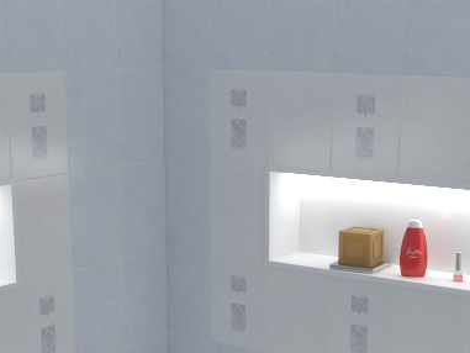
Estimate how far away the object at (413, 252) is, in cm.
363.2
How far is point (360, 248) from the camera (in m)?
3.703
